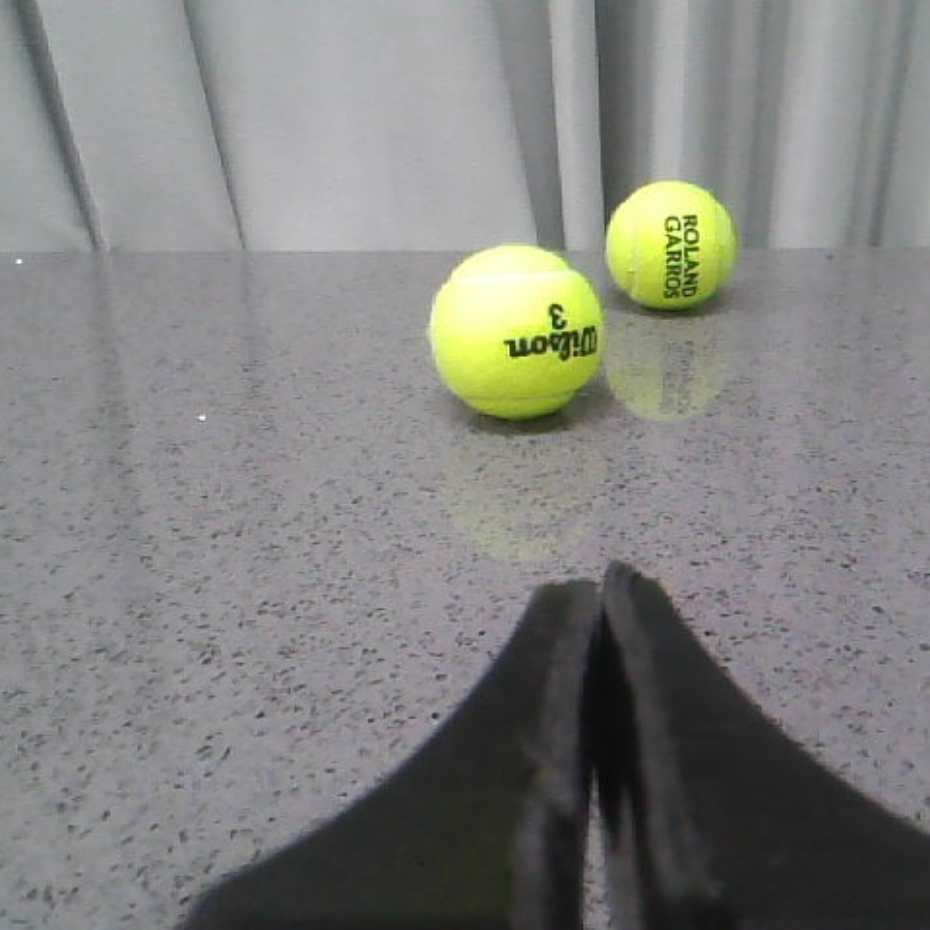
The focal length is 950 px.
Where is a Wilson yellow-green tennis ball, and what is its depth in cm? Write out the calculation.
Location: (514, 330)
Endpoints: (454, 269), (576, 391)
Apparent span = √((576 - 454)² + (391 - 269)²) = 173 px
True span ≈ 6.6 cm
Distance from the camera = focal length × true span / apparent span = 950 × 6.6 / 173 = 36.2 cm
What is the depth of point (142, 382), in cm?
42.7
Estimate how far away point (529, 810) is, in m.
0.069
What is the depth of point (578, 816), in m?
0.079
